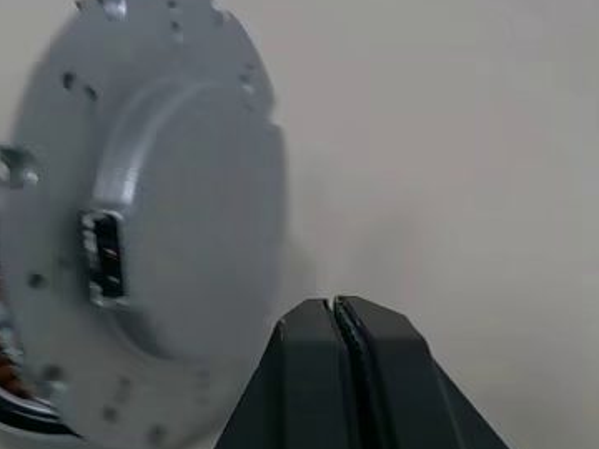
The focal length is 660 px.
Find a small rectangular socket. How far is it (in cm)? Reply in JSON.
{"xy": [105, 256], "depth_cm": 11.9}
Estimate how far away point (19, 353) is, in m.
0.113
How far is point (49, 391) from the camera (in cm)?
11.8
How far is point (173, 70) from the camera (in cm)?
13.2
